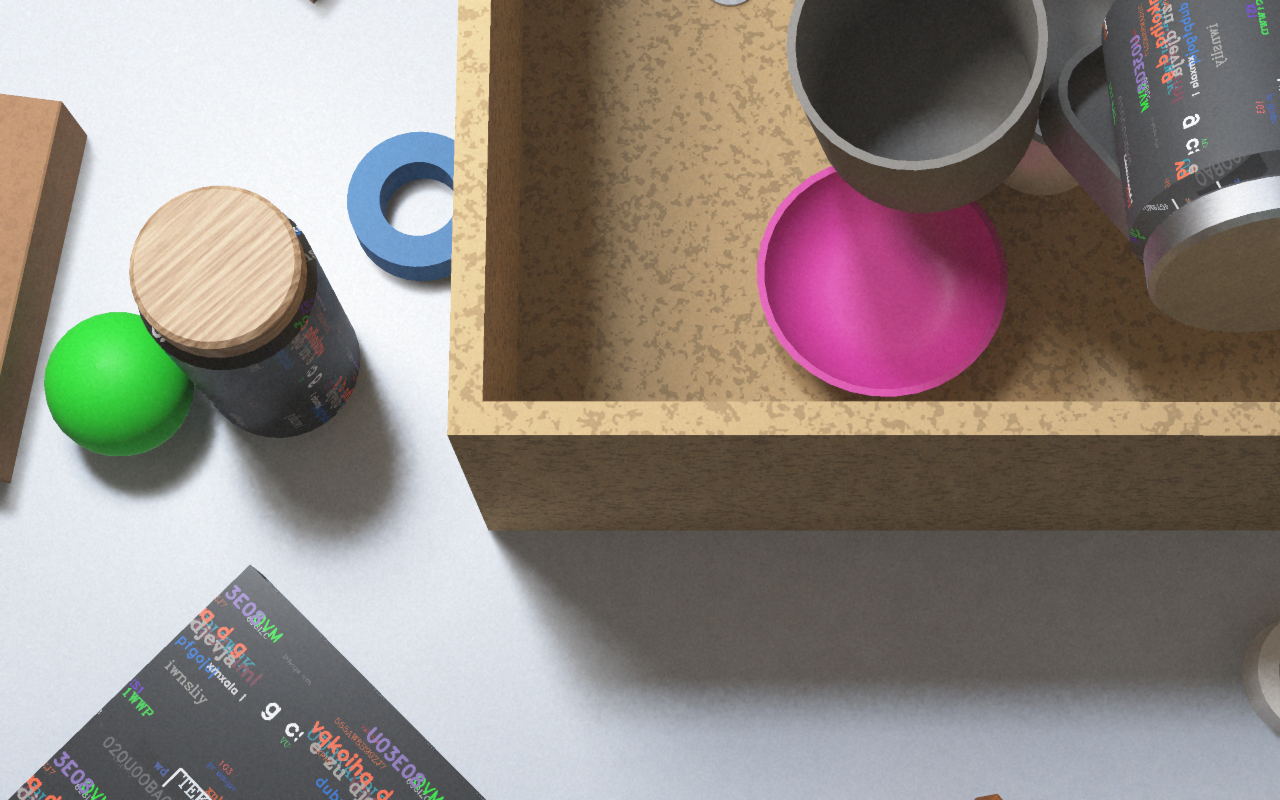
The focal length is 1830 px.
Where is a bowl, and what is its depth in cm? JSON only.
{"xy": [879, 288], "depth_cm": 75.3}
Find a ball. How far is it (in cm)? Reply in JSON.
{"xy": [115, 386], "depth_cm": 69.2}
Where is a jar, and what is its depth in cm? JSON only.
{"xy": [245, 310], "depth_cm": 62.0}
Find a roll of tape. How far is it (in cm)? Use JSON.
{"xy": [375, 195], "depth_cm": 74.9}
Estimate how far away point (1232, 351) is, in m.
0.751
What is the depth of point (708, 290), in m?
0.757
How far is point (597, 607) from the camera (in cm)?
72.7
